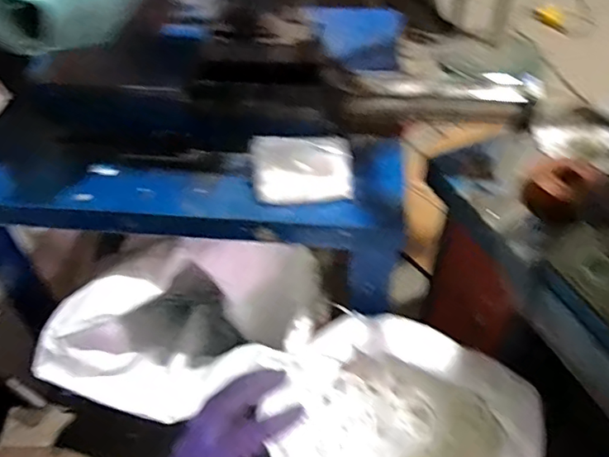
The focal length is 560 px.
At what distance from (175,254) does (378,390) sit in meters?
0.364

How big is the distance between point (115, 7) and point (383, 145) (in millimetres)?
396

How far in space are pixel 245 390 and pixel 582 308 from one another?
18.45 inches

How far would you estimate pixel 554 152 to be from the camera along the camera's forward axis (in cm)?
88.6

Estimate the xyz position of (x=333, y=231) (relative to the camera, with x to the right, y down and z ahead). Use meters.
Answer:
(0.037, 0.004, 0.714)

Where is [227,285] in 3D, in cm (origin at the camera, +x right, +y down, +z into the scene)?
(-12.2, 9.0, 87.7)

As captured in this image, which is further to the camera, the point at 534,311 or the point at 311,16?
the point at 311,16

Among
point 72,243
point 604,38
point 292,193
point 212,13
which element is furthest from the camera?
point 604,38

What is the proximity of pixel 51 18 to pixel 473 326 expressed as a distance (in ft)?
2.550

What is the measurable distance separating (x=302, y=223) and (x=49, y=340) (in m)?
0.420

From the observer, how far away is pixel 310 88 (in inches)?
32.04

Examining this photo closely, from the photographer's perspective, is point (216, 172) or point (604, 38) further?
point (604, 38)

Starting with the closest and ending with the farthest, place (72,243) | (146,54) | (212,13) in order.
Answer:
(146,54), (212,13), (72,243)

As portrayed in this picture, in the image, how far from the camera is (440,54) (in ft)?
7.309

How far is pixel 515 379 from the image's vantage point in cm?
73.6

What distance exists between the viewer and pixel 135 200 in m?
0.736

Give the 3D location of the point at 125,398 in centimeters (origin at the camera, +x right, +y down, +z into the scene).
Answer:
(-28.2, 26.7, 86.7)

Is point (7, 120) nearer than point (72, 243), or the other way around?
point (7, 120)

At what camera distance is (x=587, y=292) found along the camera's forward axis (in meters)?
0.686

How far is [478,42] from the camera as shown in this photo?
2200 mm

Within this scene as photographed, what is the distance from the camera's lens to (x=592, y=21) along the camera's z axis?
229.4 centimetres

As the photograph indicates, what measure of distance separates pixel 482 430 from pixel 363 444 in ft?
0.532

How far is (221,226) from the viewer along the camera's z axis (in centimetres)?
74.1
